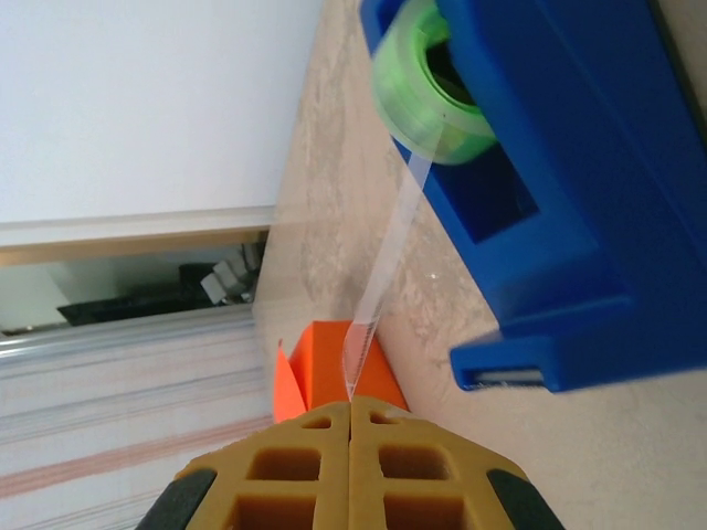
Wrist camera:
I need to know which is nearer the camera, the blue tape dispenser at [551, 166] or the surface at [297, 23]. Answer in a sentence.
In the depth comparison of the blue tape dispenser at [551, 166] and the surface at [297, 23], the closer one is the blue tape dispenser at [551, 166].
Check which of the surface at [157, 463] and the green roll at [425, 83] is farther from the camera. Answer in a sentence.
Comparing how far the surface at [157, 463] and the green roll at [425, 83] are from the camera, the farther is the surface at [157, 463].
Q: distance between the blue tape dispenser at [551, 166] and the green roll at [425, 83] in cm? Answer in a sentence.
The distance separating the blue tape dispenser at [551, 166] and the green roll at [425, 83] is roughly 3.8 centimetres.
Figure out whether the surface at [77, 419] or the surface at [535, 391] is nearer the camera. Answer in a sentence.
In the depth comparison of the surface at [535, 391] and the surface at [77, 419], the closer one is the surface at [535, 391].
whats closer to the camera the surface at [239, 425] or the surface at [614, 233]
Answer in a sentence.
Between the surface at [239, 425] and the surface at [614, 233], the one more in the foreground is the surface at [614, 233].
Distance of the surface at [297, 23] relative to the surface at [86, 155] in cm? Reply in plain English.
Straight-line distance, the surface at [86, 155] to the surface at [297, 23]: 31.0 centimetres.
